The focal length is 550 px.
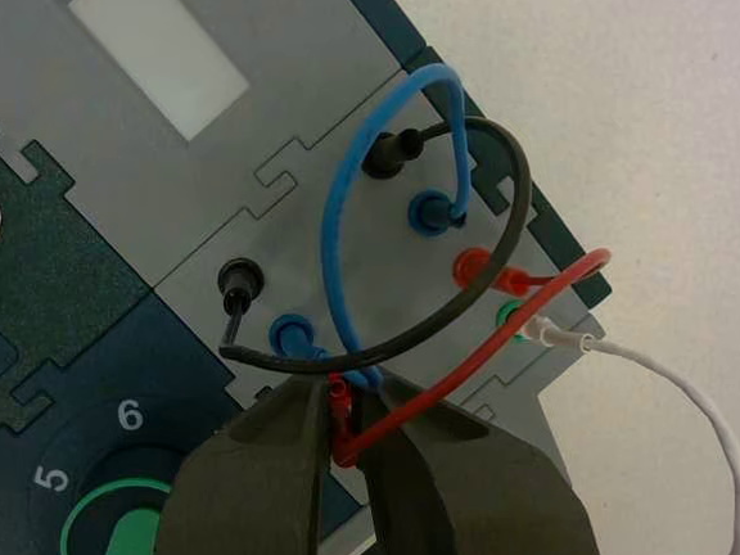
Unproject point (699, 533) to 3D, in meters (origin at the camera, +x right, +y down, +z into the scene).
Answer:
(0.181, 0.143, 0.322)

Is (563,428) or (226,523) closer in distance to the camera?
(226,523)

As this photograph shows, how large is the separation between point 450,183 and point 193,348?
0.305 feet

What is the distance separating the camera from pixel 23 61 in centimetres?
14.1

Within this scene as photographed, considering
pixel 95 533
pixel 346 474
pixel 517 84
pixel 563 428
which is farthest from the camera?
pixel 563 428

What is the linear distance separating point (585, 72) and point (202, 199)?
19.8 cm

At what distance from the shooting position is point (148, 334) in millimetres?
158

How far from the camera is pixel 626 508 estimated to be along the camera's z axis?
0.310 metres

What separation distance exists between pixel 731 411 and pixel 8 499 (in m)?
0.342

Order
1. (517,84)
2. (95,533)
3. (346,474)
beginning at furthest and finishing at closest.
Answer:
(517,84) → (346,474) → (95,533)

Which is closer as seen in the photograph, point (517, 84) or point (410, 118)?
point (410, 118)

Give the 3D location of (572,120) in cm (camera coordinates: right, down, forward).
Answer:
(9.4, -7.4, 26.9)

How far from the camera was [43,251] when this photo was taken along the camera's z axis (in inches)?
5.85

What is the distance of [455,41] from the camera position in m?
0.253

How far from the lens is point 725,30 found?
27.7 centimetres

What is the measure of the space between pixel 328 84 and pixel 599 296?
0.361ft

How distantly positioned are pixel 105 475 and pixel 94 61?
0.118 meters

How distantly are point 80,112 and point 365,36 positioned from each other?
0.084 meters

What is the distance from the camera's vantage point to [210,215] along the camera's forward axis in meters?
0.157

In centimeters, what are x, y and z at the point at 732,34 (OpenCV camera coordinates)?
(16.8, -11.4, 27.8)

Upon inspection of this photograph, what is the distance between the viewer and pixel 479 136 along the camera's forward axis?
6.69 inches

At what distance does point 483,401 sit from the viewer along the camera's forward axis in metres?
0.184

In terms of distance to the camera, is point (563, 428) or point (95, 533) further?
point (563, 428)
